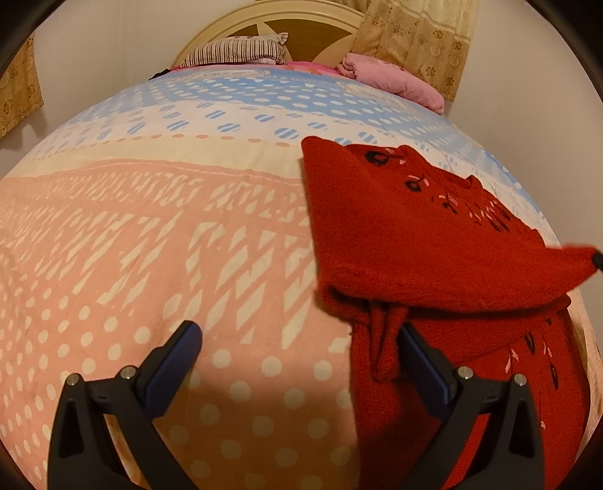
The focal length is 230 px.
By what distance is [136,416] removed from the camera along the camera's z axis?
0.04m

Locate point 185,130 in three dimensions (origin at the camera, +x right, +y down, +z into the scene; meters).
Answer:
(-0.134, -0.157, 0.231)

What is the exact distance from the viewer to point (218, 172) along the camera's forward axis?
7.26 inches

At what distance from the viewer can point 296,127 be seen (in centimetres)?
26.4

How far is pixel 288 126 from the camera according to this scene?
266mm

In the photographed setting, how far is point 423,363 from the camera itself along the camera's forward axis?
75 mm

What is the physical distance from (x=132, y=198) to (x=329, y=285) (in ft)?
0.56

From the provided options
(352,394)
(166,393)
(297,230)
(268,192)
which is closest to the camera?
(166,393)

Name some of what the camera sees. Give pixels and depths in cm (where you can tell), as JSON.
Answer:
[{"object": "small red knit sweater", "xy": [433, 245]}, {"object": "sheet", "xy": [150, 225], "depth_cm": 13.9}]

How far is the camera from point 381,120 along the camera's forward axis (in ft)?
1.30

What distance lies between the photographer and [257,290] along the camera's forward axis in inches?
4.75

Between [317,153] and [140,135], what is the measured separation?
0.24m

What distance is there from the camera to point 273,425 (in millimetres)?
79

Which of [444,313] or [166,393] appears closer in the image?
[166,393]

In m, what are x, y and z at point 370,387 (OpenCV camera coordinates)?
(0.035, 0.060, 0.091)

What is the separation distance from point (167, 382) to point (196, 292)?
5.5cm

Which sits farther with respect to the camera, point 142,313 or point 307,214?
point 307,214

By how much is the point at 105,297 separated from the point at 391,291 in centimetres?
15.8
